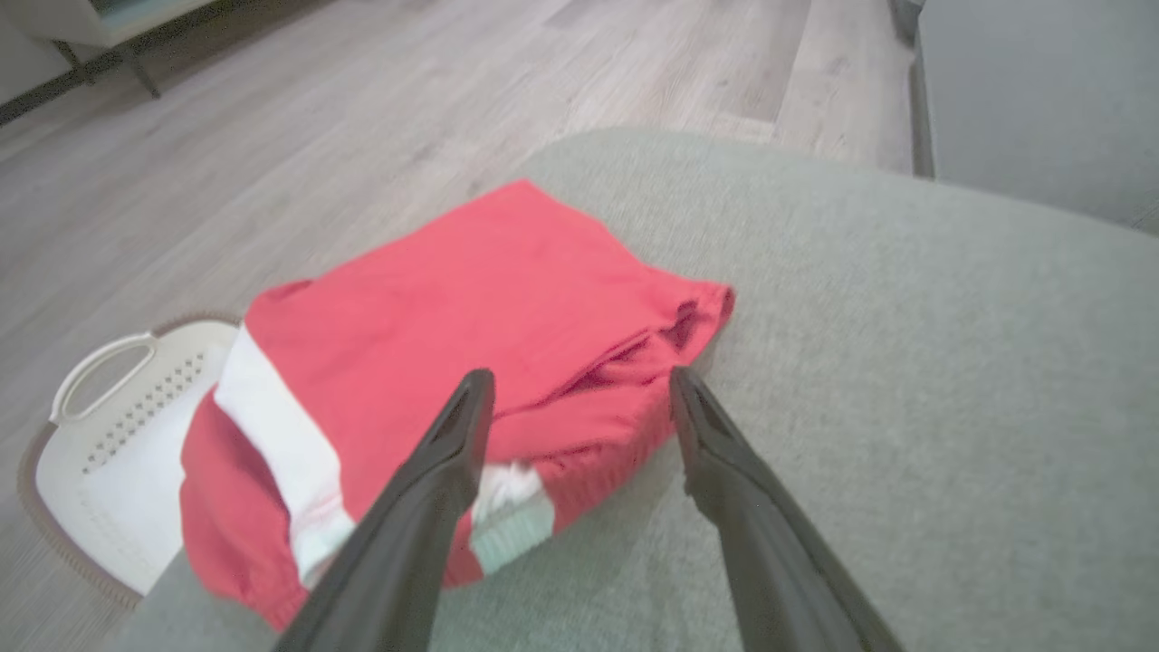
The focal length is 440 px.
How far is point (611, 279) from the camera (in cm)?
17.1
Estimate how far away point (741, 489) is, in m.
0.074
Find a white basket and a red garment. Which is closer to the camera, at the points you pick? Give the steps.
White basket: pixel (117, 426), depth ≈ 47.8 cm
Red garment: pixel (472, 307), depth ≈ 15.9 cm
Compare the depths: 15.9 < 47.8
Answer: red garment
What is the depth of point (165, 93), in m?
1.115
